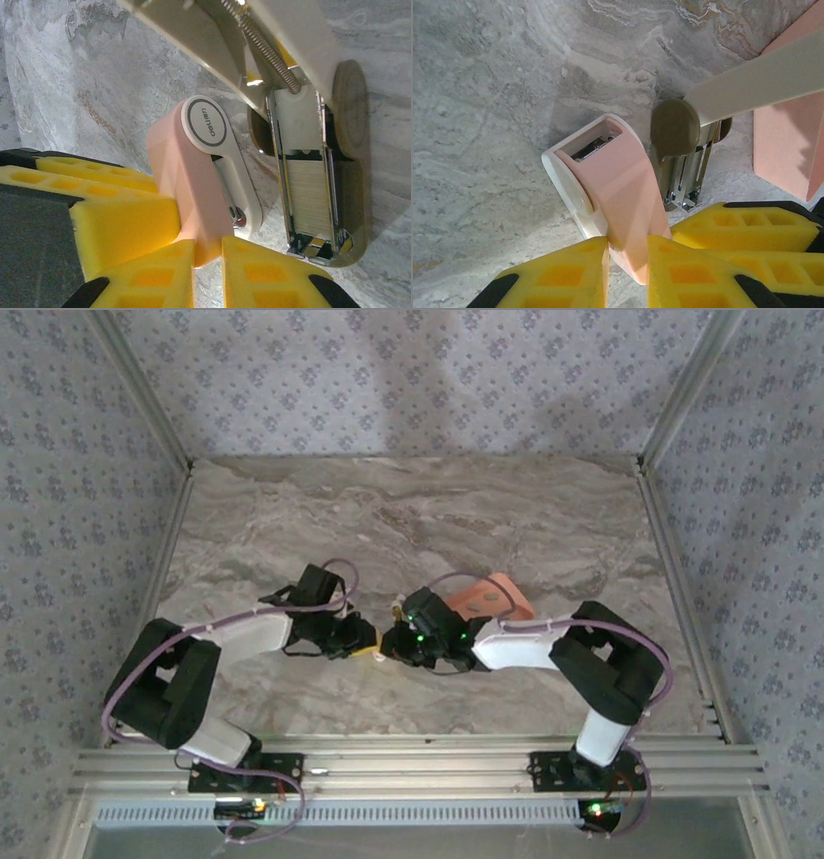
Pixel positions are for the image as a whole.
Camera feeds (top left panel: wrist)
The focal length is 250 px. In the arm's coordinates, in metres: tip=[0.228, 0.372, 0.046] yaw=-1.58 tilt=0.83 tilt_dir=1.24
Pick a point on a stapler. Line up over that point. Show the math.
Stapler: pixel (212, 128)
Where the gripper would land: (209, 249)
Gap right in the image ≈ -0.012 m
Gap up in the image ≈ 0.043 m
Image right, in the arm's axes = (cos(yaw), sin(yaw)) = (cos(-1.58), sin(-1.58)) = (-0.009, -1.000)
Image up, in the arm's axes = (-sin(yaw), cos(yaw)) = (1.000, -0.009)
Move = gap right · image right + gap up · image up = -0.012 · (-0.009, -1.000) + 0.043 · (1.000, -0.009) = (0.043, 0.012) m
Target = tip + move = (0.228, 0.372) + (0.043, 0.012) = (0.271, 0.384) m
Length of the move = √(0.043² + 0.012²) = 0.045 m
Lined up before moving (within 0.02 m)? 0.045 ≥ 0.02, so no
